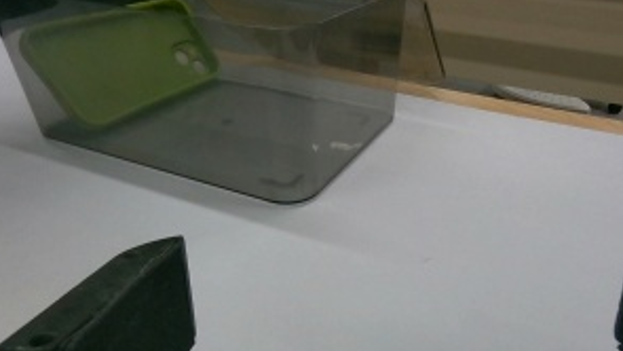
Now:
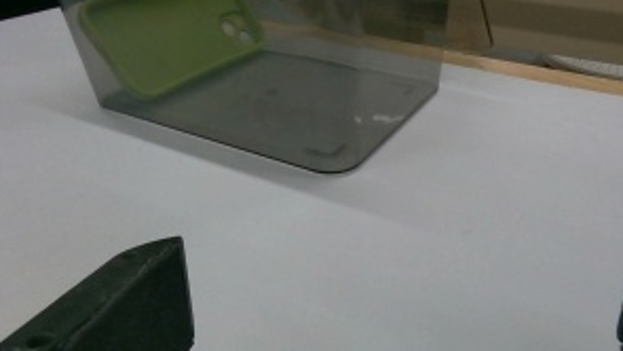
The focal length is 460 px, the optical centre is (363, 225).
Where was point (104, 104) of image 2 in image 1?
[48, 134]
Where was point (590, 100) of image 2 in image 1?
[538, 128]
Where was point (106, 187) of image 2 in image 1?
[48, 221]
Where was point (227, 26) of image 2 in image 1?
[179, 55]
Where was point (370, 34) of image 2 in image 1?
[326, 65]
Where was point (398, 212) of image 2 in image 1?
[357, 241]
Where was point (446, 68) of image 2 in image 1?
[400, 98]
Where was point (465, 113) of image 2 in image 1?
[421, 141]
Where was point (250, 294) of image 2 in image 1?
[205, 332]
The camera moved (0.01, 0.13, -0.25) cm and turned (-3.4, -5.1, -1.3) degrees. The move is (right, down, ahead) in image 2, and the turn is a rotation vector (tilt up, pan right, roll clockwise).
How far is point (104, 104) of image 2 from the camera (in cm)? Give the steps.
Match in image 1: (48, 134)
Lens distortion: small
With the camera's turn undone = (48, 134) rotated by (3.4, 5.1, 1.3) degrees = (103, 105)
Parallax in x = 103 - 104 = -1 px, too small to triangulate
Depth ≈ 33.8 cm
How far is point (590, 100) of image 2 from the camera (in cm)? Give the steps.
Match in image 1: (538, 128)
Lens distortion: small
With the camera's turn undone = (538, 128) rotated by (3.4, 5.1, 1.3) degrees = (592, 99)
Parallax in x = 592 - 590 = 2 px, too small to triangulate
Depth ≈ 35.9 cm
